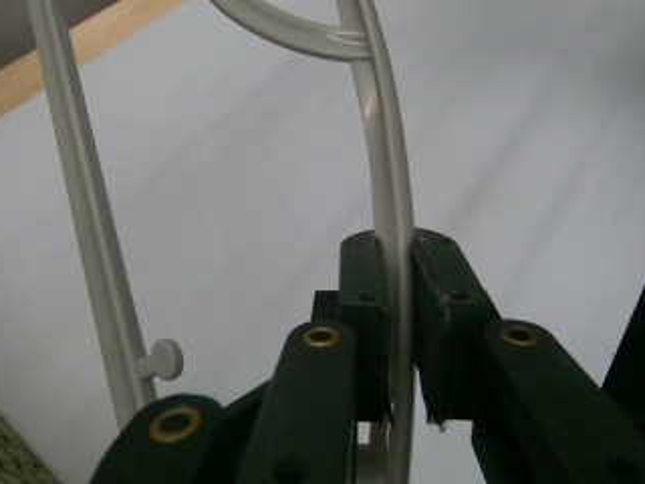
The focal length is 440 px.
(1) How far from the camera would you say the spot at pixel (x=230, y=214) is?
Solution: 0.32 m
(2) Which is the closer of the two, the bar at (x=392, y=202) or the spot at pixel (x=238, y=303)?
Solution: the bar at (x=392, y=202)
(3) I need the actual distance from the spot at pixel (x=412, y=45) to the bar at (x=392, y=202), not the on-screen one.
Solution: 0.37 m
(4) Say which is nearer to the lens: the spot at pixel (x=412, y=45) or the spot at pixel (x=508, y=269).
Solution: the spot at pixel (x=508, y=269)
(5) The spot at pixel (x=89, y=323) nearer to the lens than the spot at pixel (x=601, y=146)?
Solution: yes
(6) What's the length of the vector from the spot at pixel (x=230, y=214) to the spot at pixel (x=11, y=444)?
Solution: 0.18 m
